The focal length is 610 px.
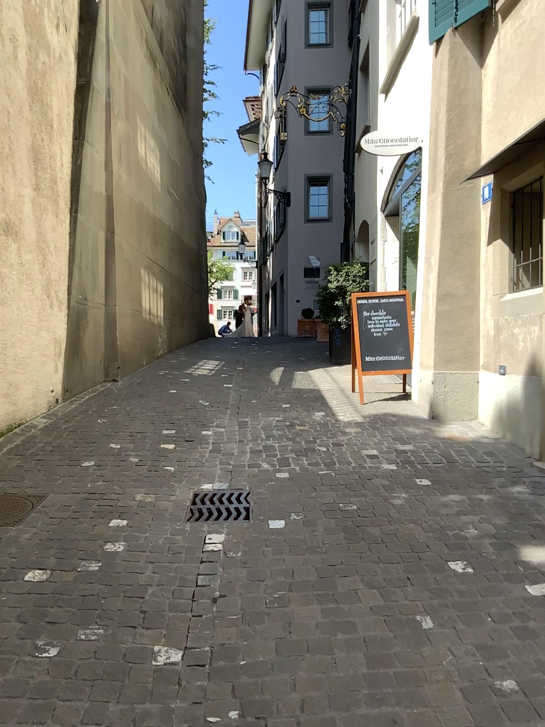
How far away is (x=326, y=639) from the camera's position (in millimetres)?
2295

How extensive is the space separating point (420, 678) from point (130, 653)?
104 centimetres

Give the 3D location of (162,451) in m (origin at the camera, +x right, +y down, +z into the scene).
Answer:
(-0.86, 0.70, 4.67)

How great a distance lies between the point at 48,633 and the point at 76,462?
215 cm

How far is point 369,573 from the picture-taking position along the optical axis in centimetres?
278

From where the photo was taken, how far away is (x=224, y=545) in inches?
122

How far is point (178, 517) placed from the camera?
3449 mm

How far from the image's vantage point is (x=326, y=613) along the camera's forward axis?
97.0 inches

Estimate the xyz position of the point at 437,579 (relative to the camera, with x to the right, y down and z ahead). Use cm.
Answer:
(73, 97, 270)

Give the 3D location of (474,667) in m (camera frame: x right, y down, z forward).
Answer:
(0.70, 1.07, 2.11)

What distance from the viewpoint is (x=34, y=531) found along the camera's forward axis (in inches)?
126

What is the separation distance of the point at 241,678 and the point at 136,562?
38.2 inches

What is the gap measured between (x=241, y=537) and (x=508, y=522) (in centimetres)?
144

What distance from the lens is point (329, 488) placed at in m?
3.89

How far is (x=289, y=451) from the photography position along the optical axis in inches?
184

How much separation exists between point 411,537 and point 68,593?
1.69m

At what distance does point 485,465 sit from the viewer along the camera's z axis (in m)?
4.25
